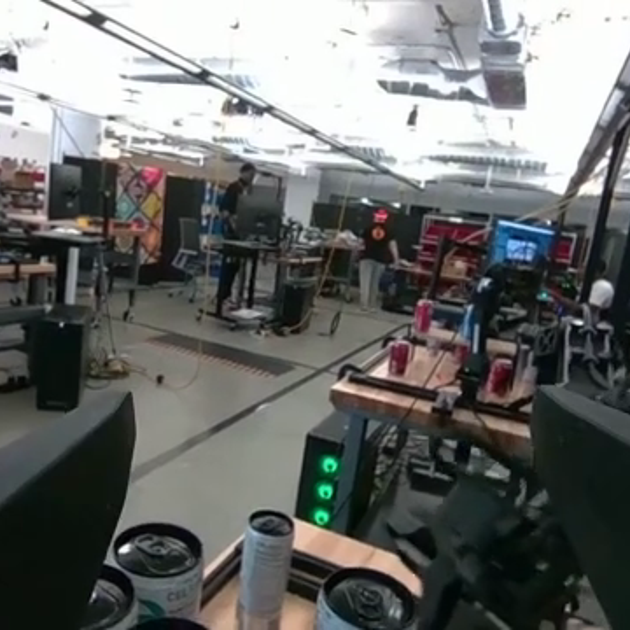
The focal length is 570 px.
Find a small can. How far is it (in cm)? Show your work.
Pixel: (268, 536)
Endpoints: (242, 568), (289, 573)
Size in the image = √((289 − 242)² + (573 − 568)²) = 47 px
True size ≈ 5.5 cm
Distance from the camera = focal length × true size / size in the image = 570 × 5.5 / 47 = 66.7 cm
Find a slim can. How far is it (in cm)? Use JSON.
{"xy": [401, 349], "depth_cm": 215.9}
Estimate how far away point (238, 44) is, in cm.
527.3
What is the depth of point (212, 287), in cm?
659.7
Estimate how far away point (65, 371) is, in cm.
361.5
